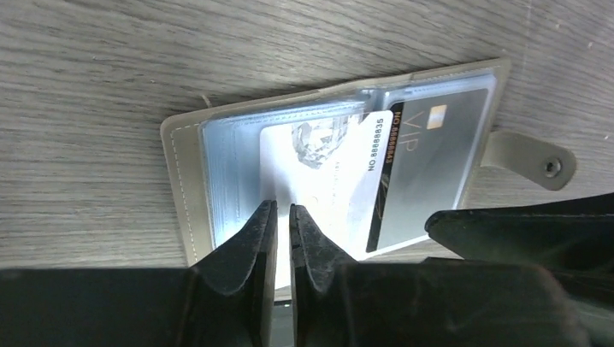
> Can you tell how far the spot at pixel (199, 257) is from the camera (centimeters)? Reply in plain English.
The camera sees the spot at pixel (199, 257) at a depth of 16 cm.
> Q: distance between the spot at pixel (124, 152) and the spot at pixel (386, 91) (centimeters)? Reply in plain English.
Between the spot at pixel (124, 152) and the spot at pixel (386, 91), the distance is 10 cm.
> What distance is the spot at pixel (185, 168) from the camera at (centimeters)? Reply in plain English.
The range from the camera to the spot at pixel (185, 168) is 13 cm.
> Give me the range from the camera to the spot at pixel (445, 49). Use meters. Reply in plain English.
From the viewpoint of this photo, the spot at pixel (445, 49) is 0.16 m away.
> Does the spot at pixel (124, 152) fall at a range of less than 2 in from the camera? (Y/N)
N
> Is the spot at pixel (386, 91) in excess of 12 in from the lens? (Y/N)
N
